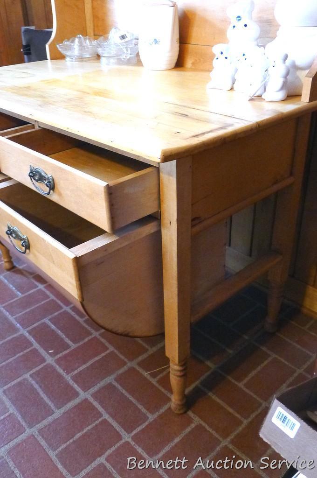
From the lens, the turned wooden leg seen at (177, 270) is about 1.60 meters away.
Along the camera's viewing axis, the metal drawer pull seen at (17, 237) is 1.71 meters out.
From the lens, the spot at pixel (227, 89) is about 1.79 meters away.
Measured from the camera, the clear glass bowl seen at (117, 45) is 2.25 meters away.
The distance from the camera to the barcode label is 1.44 meters.
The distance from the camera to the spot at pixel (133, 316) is 1.71 meters.
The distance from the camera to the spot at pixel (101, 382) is 1.96 meters.
